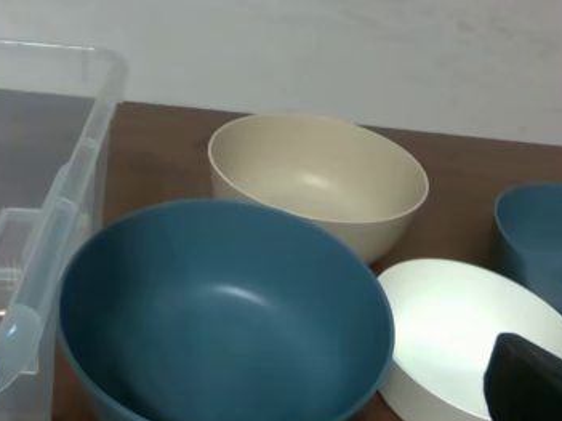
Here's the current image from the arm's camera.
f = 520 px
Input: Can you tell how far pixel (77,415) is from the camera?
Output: about 26.1 centimeters
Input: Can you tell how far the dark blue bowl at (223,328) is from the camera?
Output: about 32.6 centimeters
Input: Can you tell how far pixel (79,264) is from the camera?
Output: about 26.3 centimeters
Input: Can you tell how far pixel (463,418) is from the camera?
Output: about 26.7 centimeters
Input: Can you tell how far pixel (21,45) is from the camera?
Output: about 31.1 centimeters
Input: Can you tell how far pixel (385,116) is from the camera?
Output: about 60.9 centimeters
